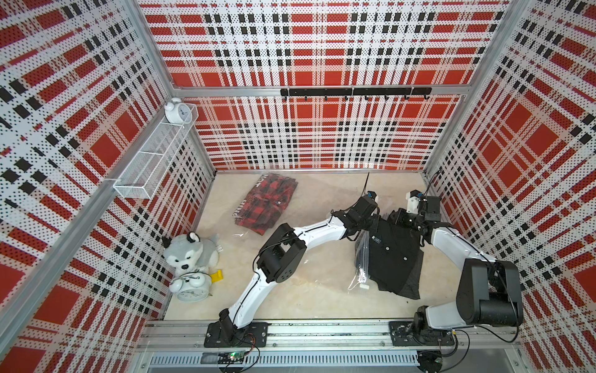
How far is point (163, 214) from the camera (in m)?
0.88
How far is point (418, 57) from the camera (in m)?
0.84
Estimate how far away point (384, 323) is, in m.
0.78
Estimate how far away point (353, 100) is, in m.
0.98
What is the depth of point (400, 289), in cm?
81.7
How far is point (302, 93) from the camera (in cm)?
90.9
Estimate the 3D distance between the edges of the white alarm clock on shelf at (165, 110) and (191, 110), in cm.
8.7
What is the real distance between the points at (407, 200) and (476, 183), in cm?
32.3
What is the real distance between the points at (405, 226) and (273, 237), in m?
0.49
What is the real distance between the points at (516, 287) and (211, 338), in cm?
83.6
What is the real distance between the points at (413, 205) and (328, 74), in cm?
59.7
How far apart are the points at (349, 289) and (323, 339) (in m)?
0.17
